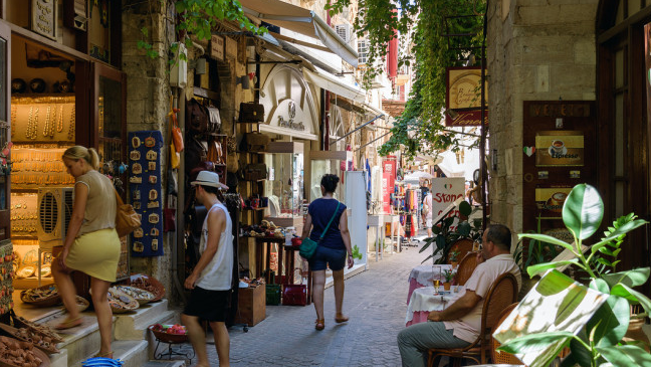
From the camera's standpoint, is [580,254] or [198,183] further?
[198,183]

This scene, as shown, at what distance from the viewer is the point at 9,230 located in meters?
5.61

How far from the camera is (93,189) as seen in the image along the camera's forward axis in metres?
6.01

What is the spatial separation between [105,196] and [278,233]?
16.7 feet

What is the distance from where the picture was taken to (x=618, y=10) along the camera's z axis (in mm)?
6319

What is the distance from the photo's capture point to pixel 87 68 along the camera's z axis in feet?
24.6

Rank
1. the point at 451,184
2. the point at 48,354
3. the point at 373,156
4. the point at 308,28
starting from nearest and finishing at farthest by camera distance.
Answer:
the point at 48,354
the point at 308,28
the point at 451,184
the point at 373,156

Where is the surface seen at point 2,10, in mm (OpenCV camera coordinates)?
(-2438, -1304, 5588)

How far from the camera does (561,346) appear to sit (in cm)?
236

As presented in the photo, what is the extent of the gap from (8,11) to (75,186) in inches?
66.0

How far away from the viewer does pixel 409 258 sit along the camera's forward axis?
20.0 meters

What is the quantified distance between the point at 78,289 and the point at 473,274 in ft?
13.3

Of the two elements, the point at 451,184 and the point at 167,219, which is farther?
the point at 451,184

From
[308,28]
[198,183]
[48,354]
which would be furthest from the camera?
[308,28]

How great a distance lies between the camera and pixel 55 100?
8.14 metres

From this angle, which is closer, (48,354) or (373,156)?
(48,354)

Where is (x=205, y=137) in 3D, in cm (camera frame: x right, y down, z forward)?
(-161, -62, 997)

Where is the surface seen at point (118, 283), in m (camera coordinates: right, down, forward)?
(-2.20, 1.05, 7.85)

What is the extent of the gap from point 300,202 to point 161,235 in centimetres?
608

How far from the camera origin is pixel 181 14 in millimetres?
8876

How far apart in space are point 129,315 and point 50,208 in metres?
1.58

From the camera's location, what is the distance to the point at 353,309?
1083 cm

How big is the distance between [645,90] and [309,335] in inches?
186
